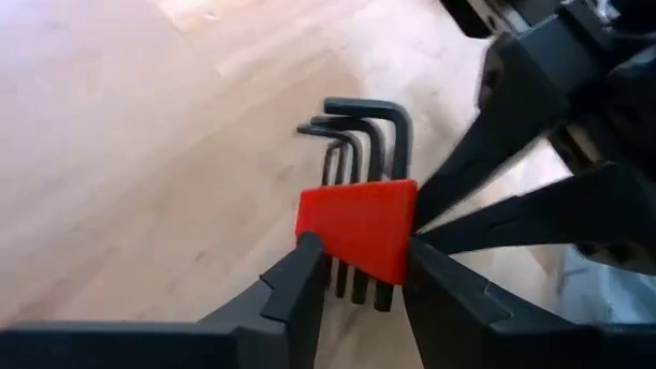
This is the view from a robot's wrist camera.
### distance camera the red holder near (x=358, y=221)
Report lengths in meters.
Roughly 0.097 m.

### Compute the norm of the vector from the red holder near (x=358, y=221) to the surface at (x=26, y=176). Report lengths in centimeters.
Somewhere around 7.5 cm.

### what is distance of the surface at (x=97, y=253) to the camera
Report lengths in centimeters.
7.2 cm from the camera.

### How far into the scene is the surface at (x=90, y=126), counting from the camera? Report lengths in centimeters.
Roughly 7.8 cm.

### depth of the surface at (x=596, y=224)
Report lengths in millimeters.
Close to 93 mm.

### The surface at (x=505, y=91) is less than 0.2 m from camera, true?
Yes.

